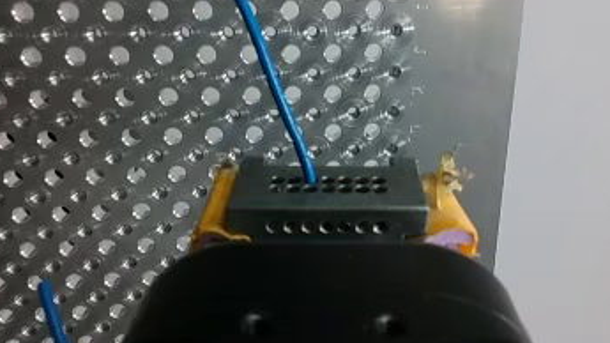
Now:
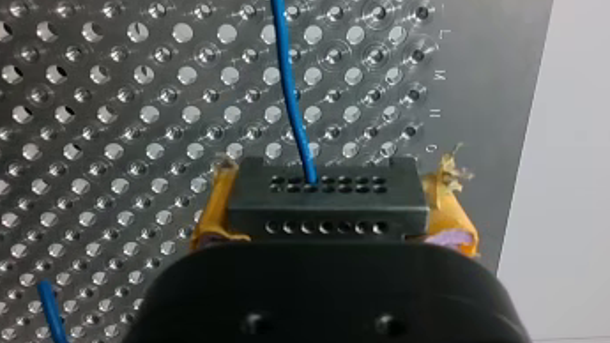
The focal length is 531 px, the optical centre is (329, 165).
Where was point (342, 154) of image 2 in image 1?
hidden
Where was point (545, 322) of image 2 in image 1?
out of view
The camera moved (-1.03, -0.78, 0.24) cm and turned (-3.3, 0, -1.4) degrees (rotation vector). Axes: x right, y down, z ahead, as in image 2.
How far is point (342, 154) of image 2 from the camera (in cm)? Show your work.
Match in image 1: hidden, so can't triangulate
Depth by eye ~ 31.1 cm
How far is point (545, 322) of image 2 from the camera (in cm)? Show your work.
Match in image 1: out of view, so can't triangulate
Depth by eye ~ 42.7 cm
